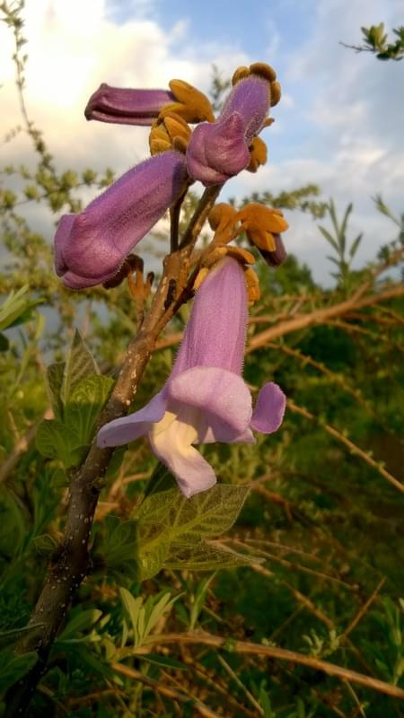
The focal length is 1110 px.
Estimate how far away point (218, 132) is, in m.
0.243
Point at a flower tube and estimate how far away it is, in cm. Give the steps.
Location: (205, 388)
Opposite edges: (174, 476), (242, 269)
Size in the image = √((242 - 174)² + (476 - 269)²) = 218 px
Actual size ≈ 4.9 cm
Depth = focal length · actual size / size in the image = 1110 · 4.9 / 218 = 24.9 cm
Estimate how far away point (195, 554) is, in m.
0.255
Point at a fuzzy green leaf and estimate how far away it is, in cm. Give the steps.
Location: (194, 512)
Opposite edges: (138, 519), (242, 504)
Size in the image = √((242 - 138)² + (519 - 504)²) = 105 px
Actual size ≈ 2.5 cm
Depth = focal length · actual size / size in the image = 1110 · 2.5 / 105 = 26.4 cm
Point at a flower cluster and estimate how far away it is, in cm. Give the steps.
Location: (220, 267)
Opposite edges: (180, 81), (195, 490)
Size in the image = √((195 - 180)² + (490 - 81)²) = 409 px
Actual size ≈ 9.6 cm
Depth = focal length · actual size / size in the image = 1110 · 9.6 / 409 = 26.1 cm
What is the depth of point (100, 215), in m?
0.254
